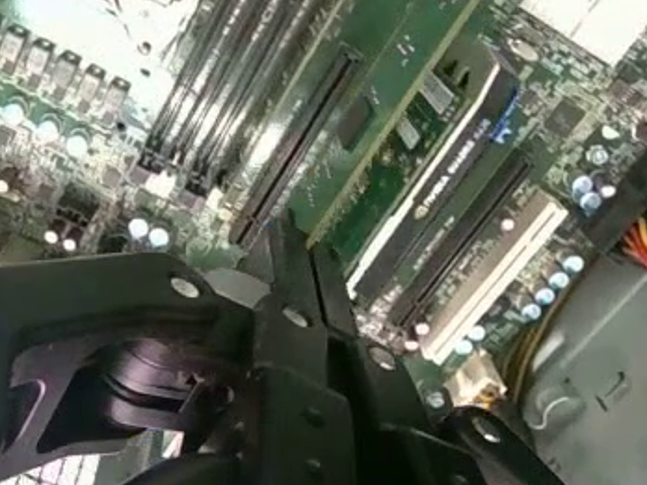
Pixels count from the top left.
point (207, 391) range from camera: 115 millimeters
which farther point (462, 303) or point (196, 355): point (462, 303)
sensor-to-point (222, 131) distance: 291 millimeters
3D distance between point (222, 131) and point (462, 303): 126 millimeters
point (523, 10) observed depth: 282 millimeters
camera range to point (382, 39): 282 millimeters
